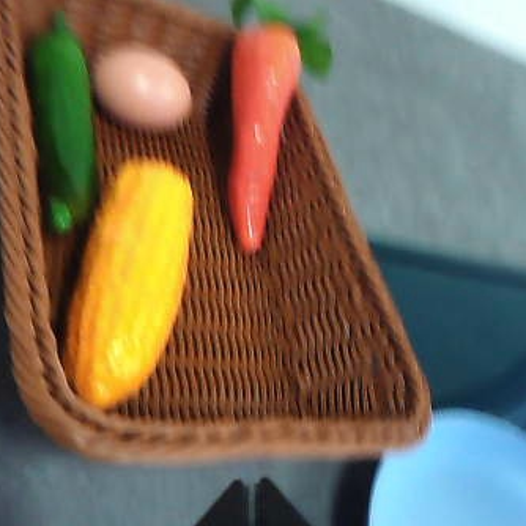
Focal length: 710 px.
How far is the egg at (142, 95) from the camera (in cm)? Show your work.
Real span ~ 5.2 cm
Endpoints: (142, 44), (142, 128)
Apparent span = 128 - 44 = 84 px
Depth = focal length * real span / apparent span = 710 * 5.2 / 84 = 44.0 cm
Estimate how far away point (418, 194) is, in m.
0.599
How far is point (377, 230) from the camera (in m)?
0.531
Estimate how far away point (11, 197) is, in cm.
29.5
